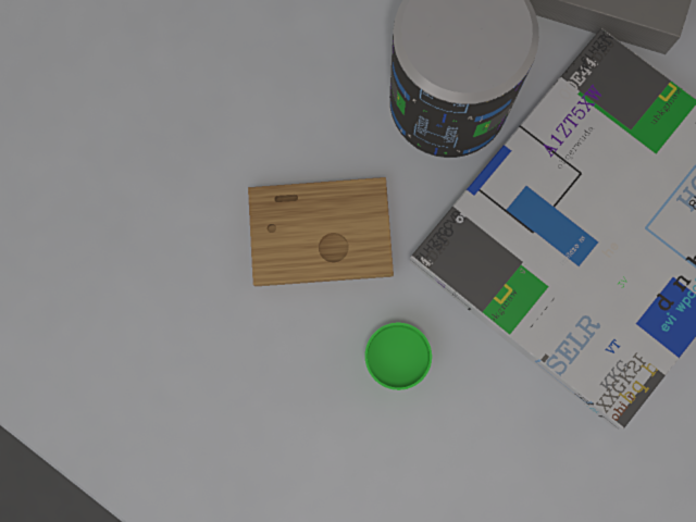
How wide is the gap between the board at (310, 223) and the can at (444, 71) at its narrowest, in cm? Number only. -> 2.7
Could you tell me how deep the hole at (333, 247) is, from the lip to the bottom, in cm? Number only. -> 0.8
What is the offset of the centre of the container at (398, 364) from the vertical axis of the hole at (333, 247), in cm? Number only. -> 7.6
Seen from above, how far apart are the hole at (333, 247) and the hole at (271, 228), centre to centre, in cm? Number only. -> 3.9
